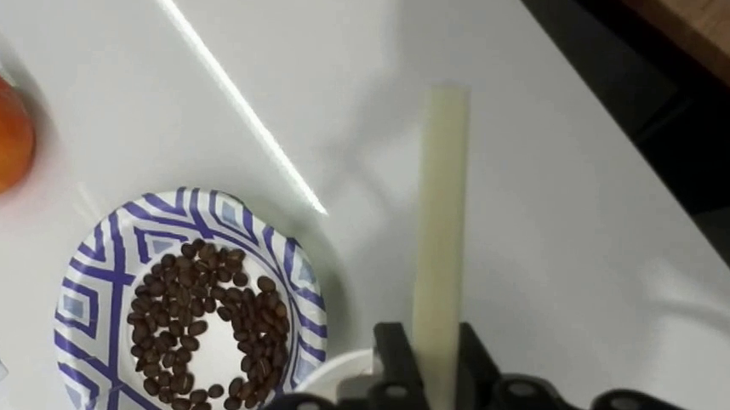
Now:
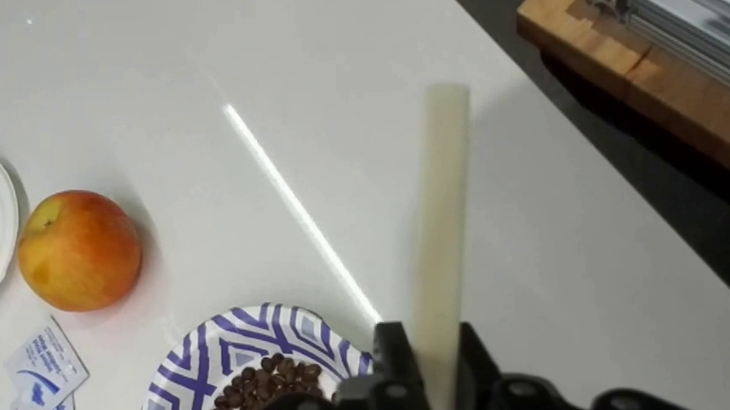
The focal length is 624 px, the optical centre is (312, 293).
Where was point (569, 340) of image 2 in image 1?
[493, 216]
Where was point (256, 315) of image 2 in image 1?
[172, 201]
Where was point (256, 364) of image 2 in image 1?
[176, 251]
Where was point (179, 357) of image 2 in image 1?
[92, 249]
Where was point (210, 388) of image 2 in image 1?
[129, 277]
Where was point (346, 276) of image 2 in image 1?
[267, 154]
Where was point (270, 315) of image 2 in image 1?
[187, 200]
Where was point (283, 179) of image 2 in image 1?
[190, 41]
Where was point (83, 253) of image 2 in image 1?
out of view
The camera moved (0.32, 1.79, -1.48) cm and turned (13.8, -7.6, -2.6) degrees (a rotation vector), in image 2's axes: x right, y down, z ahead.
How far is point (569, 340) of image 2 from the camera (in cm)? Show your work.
In image 1: (493, 216)
Lens distortion: small
Without the rotation = (493, 216) rotated by (-13.8, 7.6, 2.6) degrees = (587, 378)
Shift in y = 378 - 340 = 38 px
Pixels from centre = 378 - 293 = 85 px
Depth = (focal length * move down - pixels from centre * move ahead) / shift = (624 * 1.79 - 85 * (-1.48)) / 38 = (1116.96 - (-125.8)) / 38 = 1242.76 / 38 = 32.7 cm
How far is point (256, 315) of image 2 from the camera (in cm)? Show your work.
In image 1: (172, 201)
Lens distortion: small
Without the rotation = (172, 201) rotated by (-13.8, 7.6, 2.6) degrees = (259, 348)
Shift in y = 348 - 315 = 33 px
Pixels from centre = 348 - 293 = 55 px
Depth = (focal length * move down - pixels from centre * move ahead) / shift = (624 * 1.79 - 55 * (-1.48)) / 33 = (1116.96 - (-81.4)) / 33 = 1198.36 / 33 = 36.3 cm
